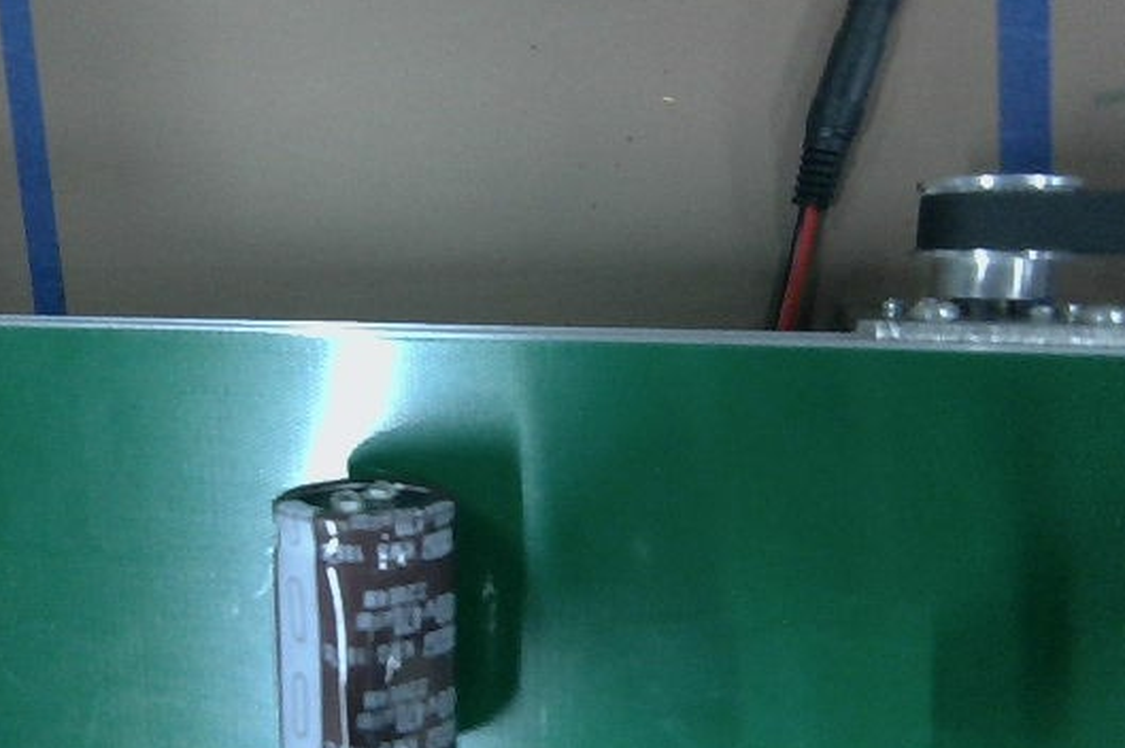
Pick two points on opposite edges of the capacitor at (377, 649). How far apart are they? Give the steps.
Actual span ≈ 2.9 cm
Endpoints: (278, 651), (453, 649)
Apparent span = √((453 - 278)² + (651 - 649)²) = 175 px
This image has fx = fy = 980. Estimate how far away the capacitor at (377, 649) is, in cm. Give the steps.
Depth = focal length × actual span / apparent span = 980 × 2.9 / 175 = 16.2 cm
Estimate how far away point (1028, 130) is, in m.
0.203
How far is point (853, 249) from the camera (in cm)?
21.4
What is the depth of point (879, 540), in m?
0.159
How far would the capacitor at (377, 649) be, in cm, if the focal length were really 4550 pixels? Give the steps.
Depth = focal length × actual span / apparent span = 4550 × 2.9 / 175 = 75.4 cm
